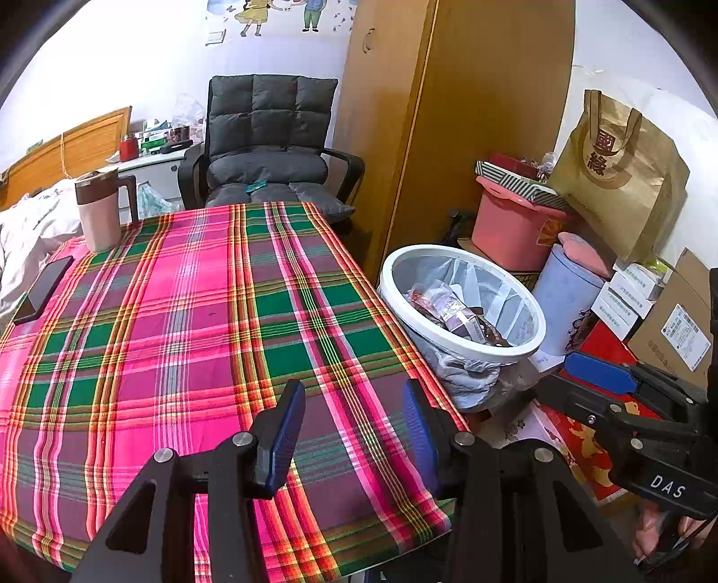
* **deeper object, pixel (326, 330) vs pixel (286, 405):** pixel (326, 330)
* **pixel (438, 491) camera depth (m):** 0.064
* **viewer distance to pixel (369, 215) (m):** 0.794
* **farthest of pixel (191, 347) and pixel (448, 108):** pixel (448, 108)
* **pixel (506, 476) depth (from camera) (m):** 0.061
